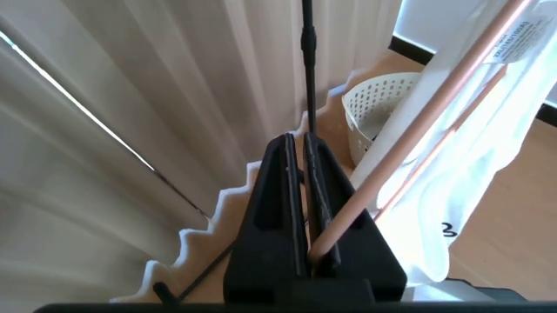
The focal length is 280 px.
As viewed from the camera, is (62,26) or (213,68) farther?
(213,68)

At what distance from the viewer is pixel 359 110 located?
127.9 cm

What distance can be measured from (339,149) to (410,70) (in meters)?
0.623

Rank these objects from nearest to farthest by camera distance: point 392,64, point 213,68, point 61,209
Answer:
point 61,209 → point 213,68 → point 392,64

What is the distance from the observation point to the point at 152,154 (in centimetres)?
83.1

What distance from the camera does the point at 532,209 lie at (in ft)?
3.658

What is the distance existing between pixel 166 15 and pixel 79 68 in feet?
0.744

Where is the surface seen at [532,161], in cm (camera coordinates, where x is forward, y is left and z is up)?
(121.5, -110.4, -2.3)

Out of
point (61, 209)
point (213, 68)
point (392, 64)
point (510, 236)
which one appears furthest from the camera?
point (392, 64)

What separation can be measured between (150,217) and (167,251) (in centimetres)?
21.2

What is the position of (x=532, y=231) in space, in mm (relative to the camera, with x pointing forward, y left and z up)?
(1074, -976, -290)

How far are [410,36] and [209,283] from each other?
1562mm

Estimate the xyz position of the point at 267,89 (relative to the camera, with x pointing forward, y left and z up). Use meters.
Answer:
(1.142, 0.036, 0.270)

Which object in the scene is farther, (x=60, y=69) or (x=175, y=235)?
(x=175, y=235)

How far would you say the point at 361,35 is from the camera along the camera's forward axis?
132.7 cm

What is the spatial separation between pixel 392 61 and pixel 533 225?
1.020m

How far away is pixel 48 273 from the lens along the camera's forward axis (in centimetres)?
80.0

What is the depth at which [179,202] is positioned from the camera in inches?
40.45

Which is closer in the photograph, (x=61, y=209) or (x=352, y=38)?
(x=61, y=209)

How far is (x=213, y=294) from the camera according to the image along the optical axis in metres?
1.129

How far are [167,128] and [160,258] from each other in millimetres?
567

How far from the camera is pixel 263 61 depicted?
101.6cm

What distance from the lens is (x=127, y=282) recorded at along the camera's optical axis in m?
1.109
